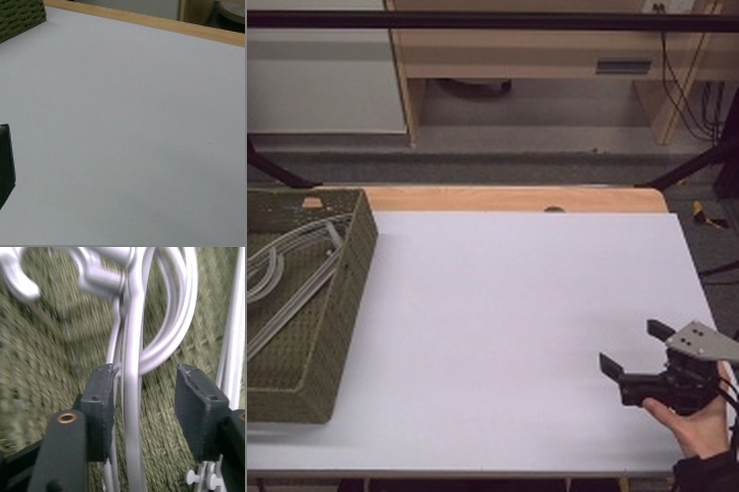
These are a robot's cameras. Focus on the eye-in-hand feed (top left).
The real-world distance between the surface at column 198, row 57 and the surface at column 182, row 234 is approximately 27.4 centimeters.
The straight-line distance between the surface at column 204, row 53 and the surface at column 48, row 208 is 31.9 centimeters.
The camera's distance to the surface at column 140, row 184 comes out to 24.5 centimeters.
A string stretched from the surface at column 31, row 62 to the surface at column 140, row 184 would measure 28.1 centimeters.
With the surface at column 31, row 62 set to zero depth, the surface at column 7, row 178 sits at -33.1 centimeters.
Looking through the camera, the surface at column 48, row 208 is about 23.0 centimeters away.
